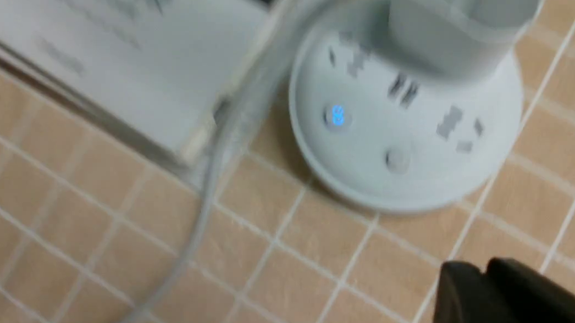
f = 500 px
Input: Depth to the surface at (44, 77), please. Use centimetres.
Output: ~32.9 centimetres
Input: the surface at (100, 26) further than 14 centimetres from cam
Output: Yes
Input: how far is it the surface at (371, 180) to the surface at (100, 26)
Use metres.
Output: ~0.188 metres
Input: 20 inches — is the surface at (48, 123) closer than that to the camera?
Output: Yes
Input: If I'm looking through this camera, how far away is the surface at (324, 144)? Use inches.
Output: ~11.3 inches
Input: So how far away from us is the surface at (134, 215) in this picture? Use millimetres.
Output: ~319 millimetres
